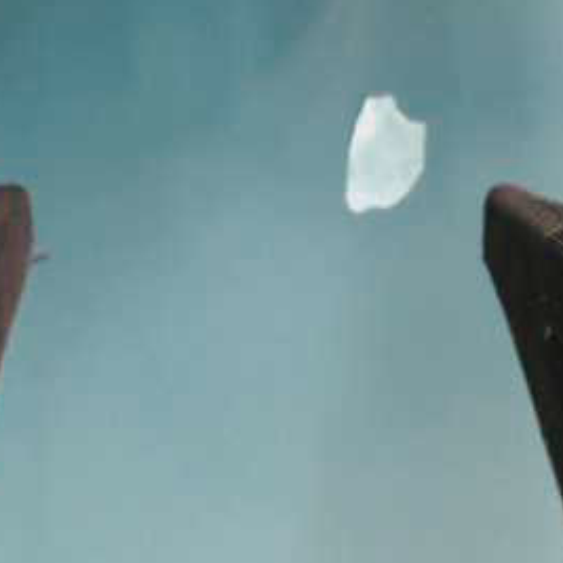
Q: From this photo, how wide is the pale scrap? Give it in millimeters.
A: about 12 millimetres
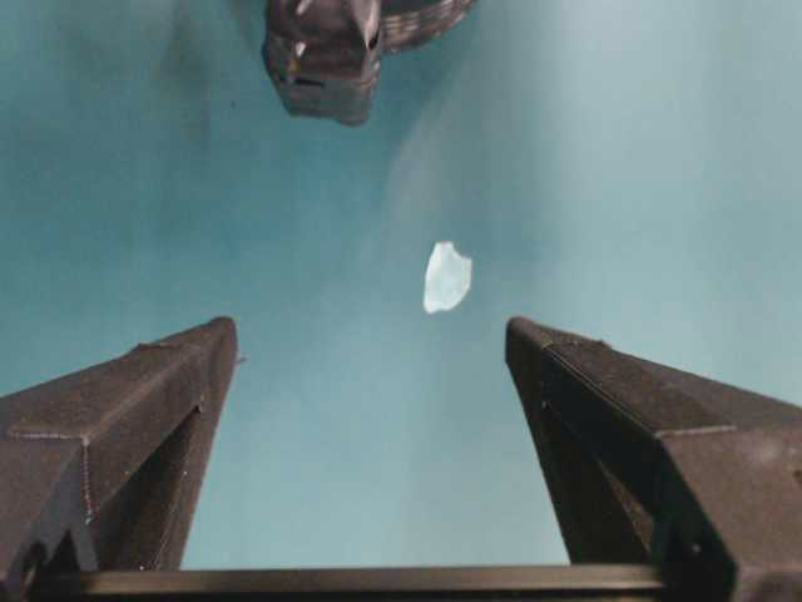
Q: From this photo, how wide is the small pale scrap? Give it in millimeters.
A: about 12 millimetres
